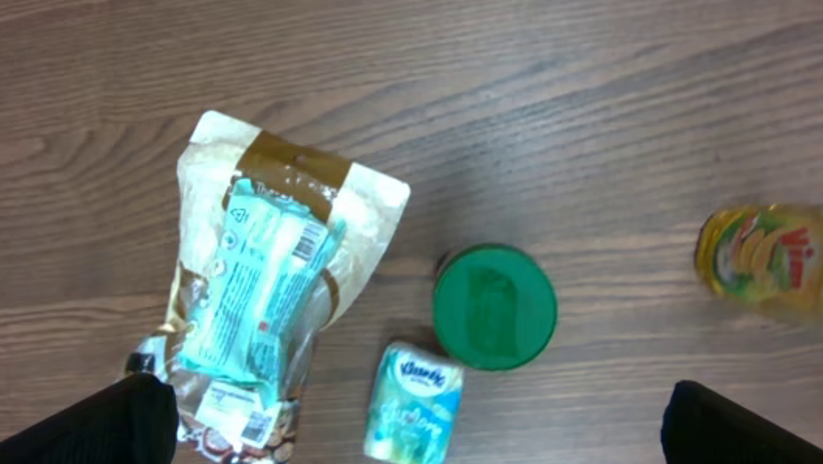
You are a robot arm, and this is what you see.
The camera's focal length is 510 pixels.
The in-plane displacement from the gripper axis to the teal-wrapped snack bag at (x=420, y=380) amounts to 0.5 centimeters to the right and 16.1 centimeters down.
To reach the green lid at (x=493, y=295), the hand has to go right.
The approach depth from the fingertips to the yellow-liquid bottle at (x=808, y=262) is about 13.0 centimeters.
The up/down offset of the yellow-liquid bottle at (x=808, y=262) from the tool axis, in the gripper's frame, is 4.5 centimeters down.
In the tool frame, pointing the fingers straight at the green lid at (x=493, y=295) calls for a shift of 4.2 centimeters to the right and 7.6 centimeters down.
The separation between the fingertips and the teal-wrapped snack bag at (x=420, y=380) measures 24.0 centimeters.
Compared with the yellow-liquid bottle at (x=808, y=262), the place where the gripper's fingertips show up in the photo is lower.
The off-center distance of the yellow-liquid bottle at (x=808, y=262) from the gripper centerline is 18.3 centimeters to the right.
